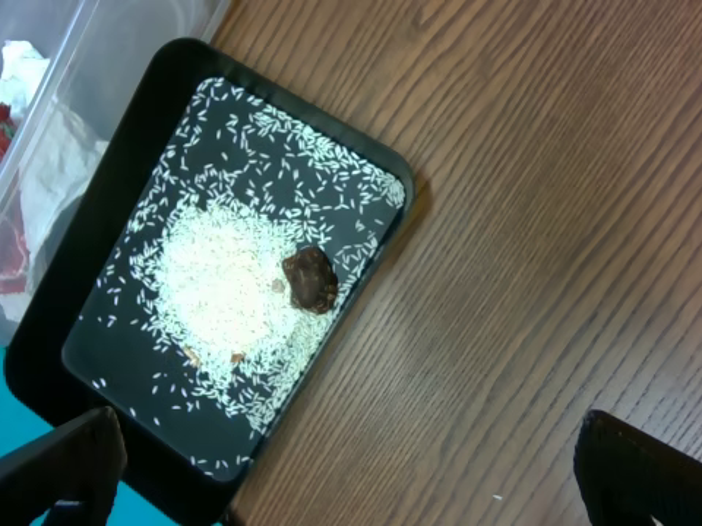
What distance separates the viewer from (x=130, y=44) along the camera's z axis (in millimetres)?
304

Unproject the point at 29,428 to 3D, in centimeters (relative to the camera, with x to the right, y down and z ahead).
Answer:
(-25.2, 13.1, 36.8)

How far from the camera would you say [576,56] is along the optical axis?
0.935 feet

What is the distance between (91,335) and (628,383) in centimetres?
37.0

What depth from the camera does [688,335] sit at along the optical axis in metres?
0.280

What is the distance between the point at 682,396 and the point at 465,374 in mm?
126

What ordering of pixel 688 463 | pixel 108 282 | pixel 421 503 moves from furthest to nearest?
pixel 108 282 → pixel 421 503 → pixel 688 463

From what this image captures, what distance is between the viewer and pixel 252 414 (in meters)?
0.332

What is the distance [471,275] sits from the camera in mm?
303

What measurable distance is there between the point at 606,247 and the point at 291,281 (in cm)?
19.6

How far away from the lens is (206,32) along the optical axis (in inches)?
12.82

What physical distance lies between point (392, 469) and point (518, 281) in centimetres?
15.0

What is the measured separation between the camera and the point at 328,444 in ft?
1.067

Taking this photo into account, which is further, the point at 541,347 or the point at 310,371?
the point at 310,371

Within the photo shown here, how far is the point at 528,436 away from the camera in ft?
0.985

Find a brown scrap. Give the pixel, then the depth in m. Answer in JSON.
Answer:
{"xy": [309, 278], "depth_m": 0.303}

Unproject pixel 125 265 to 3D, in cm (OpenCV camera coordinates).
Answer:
(-16.6, 0.2, 34.6)

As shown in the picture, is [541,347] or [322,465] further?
[322,465]
